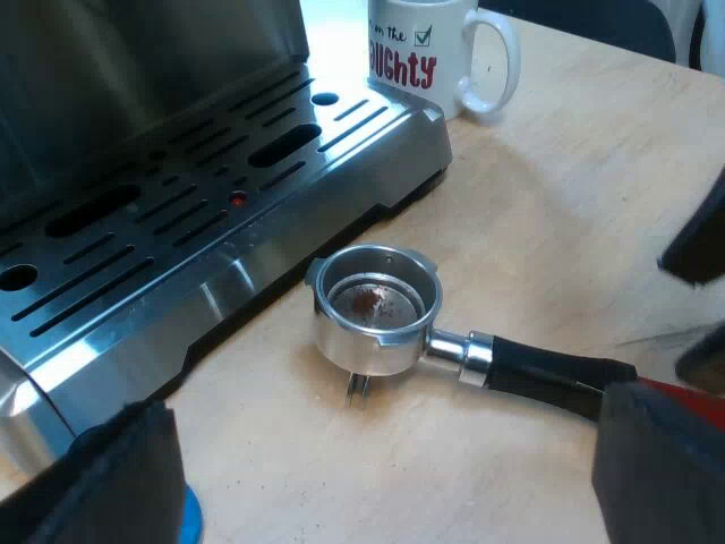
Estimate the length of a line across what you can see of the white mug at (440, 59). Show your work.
Physical size ≈ 11.3 cm
Opposite edges: (369, 59), (519, 59)
Apparent size = 519 − 369 = 150 px
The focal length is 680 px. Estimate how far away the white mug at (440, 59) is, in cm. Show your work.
Depth = focal length × physical size ÷ apparent size = 680 × 11.3 ÷ 150 = 51.2 cm
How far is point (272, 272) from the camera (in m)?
0.372
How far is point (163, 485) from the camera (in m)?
0.109
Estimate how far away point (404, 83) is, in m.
0.517
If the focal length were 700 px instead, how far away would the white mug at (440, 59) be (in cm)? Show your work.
Depth = focal length × physical size ÷ apparent size = 700 × 11.3 ÷ 150 = 52.7 cm
